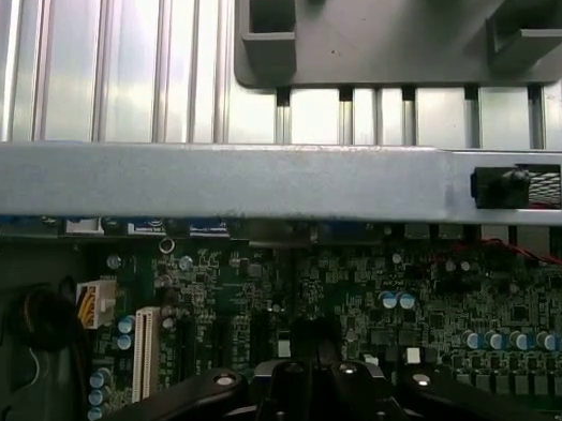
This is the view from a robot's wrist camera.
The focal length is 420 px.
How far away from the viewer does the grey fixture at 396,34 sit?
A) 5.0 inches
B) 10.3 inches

B)

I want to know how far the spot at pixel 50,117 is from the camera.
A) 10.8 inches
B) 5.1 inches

A)

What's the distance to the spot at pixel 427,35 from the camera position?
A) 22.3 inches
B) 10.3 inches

B)

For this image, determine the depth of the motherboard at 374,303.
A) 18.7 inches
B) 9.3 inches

B)

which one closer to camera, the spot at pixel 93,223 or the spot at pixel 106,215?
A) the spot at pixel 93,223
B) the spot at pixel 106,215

B)

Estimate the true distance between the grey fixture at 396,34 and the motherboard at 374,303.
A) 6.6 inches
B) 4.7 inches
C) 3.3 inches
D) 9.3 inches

A)

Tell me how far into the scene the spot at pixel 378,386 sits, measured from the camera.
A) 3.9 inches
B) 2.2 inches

A)

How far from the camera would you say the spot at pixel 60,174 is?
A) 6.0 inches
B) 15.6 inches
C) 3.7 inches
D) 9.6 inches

C)

